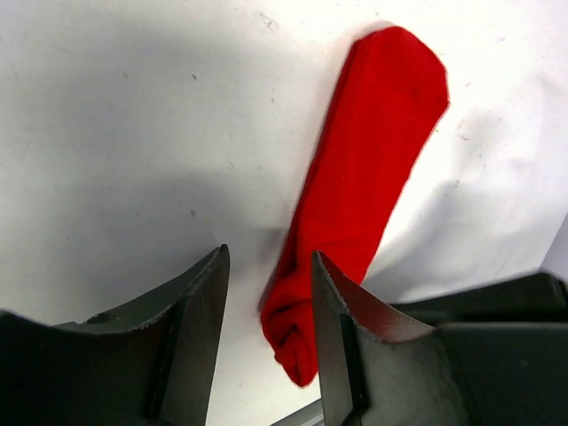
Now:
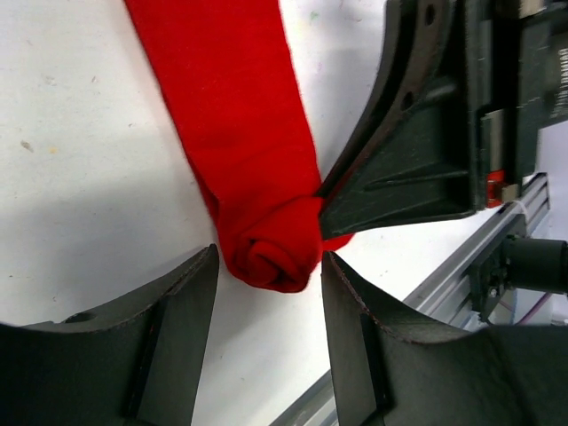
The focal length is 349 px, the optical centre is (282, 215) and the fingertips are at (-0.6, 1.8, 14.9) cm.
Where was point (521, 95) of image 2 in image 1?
out of view
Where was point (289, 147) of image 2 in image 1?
[359, 248]
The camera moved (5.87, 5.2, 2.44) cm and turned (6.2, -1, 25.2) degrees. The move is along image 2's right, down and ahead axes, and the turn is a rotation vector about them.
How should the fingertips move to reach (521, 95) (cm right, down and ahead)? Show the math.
Match in image 1: out of view, so can't triangulate
Estimated depth ≈ 13.6 cm
Right of the camera ≈ 9.5 cm
Down from the camera ≈ -4.7 cm
From the fingertips = (right, down, depth) − fingertips = (9.5, -4.7, 13.6) − (-0.6, 1.8, 14.9) = (10.1, -6.5, -1.3) cm
Between the fingers? no
